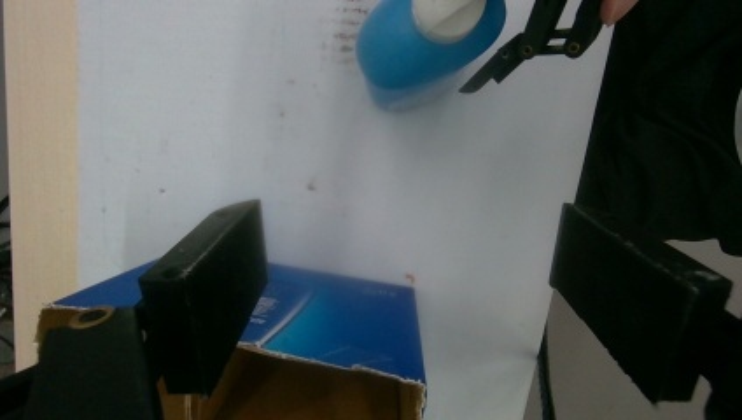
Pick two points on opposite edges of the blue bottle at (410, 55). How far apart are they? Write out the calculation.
True size ~ 6.7 cm
Edge pixels: (357, 55), (478, 55)
Apparent size = 478 - 357 = 121 px
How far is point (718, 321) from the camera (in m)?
0.061
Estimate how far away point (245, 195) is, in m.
0.385
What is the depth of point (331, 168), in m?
0.376
